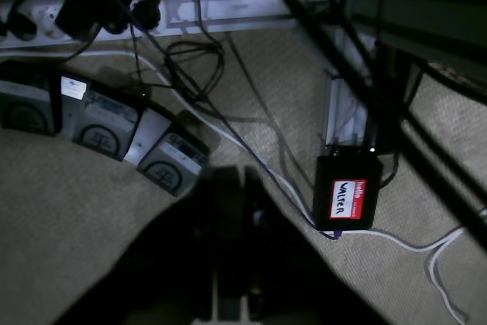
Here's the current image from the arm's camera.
(1) What's the distance between the power strip at pixel x=49, y=19 and the black labelled box at pixel x=347, y=193 in cm? Just the number.
Solution: 50.0
(2) Tell me the width of the black labelled box in the real world. [cm] Just the number.
Solution: 10.3
(3) Would you say the power strip or the black labelled box is farther from the camera?
Solution: black labelled box
